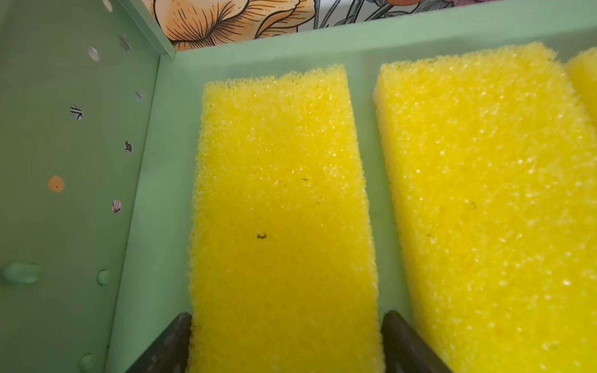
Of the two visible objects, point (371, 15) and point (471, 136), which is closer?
point (471, 136)

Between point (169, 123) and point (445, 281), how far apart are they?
15.0 cm

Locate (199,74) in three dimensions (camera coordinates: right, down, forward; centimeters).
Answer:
(-6.1, -6.4, 15.9)

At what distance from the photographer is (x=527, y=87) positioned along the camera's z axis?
106 mm

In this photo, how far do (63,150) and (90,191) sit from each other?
0.062 feet

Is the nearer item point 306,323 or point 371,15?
point 306,323

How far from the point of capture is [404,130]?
0.348 ft

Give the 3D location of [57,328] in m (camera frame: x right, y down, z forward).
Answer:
(-0.087, 0.048, 0.094)

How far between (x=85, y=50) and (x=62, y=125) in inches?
1.41

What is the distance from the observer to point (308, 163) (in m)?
0.106

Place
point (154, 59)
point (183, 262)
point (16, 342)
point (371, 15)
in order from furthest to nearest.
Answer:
point (371, 15) → point (154, 59) → point (183, 262) → point (16, 342)

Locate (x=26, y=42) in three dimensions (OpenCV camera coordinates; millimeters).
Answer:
(-94, -46, 87)

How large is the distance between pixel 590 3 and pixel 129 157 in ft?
0.815

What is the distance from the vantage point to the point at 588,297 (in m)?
0.083

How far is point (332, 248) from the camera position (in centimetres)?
9.6

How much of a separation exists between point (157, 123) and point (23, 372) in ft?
0.371

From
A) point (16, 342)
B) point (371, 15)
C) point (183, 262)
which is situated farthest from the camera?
point (371, 15)

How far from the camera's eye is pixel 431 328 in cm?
8.8

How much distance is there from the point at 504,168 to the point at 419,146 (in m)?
0.029

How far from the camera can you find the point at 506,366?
82 millimetres

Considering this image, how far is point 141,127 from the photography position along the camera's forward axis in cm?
14.6

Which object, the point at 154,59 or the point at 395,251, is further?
the point at 154,59

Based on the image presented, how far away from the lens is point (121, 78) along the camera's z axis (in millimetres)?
134
